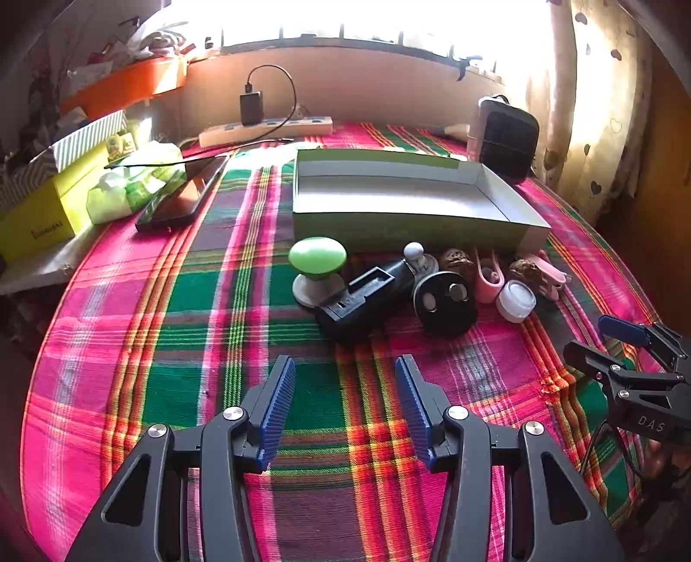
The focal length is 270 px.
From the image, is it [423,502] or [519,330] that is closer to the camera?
[423,502]

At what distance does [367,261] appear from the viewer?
193 millimetres

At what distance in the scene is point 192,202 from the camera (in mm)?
228

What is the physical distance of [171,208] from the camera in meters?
0.224

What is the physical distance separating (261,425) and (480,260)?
18.8cm

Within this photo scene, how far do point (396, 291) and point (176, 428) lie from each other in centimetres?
14.4

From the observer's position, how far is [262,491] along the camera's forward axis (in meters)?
0.091

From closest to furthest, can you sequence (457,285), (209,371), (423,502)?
(423,502), (209,371), (457,285)

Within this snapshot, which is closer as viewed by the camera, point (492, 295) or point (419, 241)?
point (492, 295)

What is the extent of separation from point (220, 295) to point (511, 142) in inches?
16.74

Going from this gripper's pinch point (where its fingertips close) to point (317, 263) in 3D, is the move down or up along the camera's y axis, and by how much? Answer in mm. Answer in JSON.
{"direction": "up", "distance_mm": 52}

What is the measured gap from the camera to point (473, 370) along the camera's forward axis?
13.9 cm

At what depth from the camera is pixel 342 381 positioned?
133 millimetres

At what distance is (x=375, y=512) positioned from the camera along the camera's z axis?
3.46 inches

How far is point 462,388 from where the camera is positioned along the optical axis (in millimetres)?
131

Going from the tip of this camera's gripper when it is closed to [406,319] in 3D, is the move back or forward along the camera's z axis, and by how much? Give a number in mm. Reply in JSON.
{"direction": "forward", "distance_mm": 30}

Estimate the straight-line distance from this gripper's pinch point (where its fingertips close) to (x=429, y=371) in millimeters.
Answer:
48

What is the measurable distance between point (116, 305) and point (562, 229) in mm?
519

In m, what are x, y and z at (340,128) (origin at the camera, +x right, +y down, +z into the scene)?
(-0.011, -0.342, 0.475)

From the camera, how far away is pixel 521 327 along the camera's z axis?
16.1 centimetres

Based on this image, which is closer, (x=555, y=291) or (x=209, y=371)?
(x=209, y=371)

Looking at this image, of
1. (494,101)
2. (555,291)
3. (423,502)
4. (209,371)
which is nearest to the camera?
(423,502)

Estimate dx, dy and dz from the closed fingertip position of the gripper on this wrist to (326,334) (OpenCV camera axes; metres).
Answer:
(-0.010, -0.012, 0.018)

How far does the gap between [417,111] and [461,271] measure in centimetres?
58.4

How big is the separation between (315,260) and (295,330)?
0.042 meters

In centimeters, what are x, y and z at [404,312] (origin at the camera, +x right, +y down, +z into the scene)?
(3.7, 1.1, 16.4)

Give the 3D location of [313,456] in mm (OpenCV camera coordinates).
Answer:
(-14, 74, 105)
